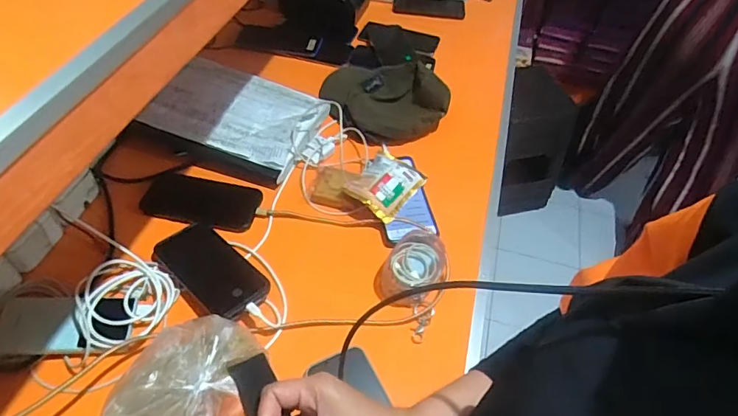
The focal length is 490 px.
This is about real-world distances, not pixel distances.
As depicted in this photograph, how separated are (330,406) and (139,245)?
0.458 m

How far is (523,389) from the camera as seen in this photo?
0.286m

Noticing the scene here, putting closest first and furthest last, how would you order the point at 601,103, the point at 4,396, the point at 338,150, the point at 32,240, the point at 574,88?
the point at 4,396 < the point at 32,240 < the point at 338,150 < the point at 601,103 < the point at 574,88

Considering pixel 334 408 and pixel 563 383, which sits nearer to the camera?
pixel 563 383

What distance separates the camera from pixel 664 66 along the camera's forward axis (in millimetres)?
1417

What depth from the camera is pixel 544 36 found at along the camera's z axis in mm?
2054

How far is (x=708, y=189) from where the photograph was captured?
1623 millimetres

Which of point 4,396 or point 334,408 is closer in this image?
point 334,408

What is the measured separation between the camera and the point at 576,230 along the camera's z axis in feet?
6.144

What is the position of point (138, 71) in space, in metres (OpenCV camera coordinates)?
(-0.191, -0.112, 0.401)

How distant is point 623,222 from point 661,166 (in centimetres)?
37.9

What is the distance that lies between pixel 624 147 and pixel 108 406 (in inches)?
71.19

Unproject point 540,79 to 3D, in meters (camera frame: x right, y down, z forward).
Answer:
(0.627, -0.470, 1.776)

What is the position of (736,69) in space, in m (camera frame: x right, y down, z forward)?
(1.023, -0.385, 1.353)

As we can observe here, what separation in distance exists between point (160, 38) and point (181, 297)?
1.093ft

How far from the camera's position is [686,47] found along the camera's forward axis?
136.3cm

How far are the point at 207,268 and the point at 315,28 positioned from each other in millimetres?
702

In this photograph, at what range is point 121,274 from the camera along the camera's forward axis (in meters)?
0.608

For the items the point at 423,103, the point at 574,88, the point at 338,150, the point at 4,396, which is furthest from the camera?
the point at 574,88

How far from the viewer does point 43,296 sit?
1.970 feet

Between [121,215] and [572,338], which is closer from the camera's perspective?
[572,338]

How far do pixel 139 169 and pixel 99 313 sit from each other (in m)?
0.293

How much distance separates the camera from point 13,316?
1.825 feet
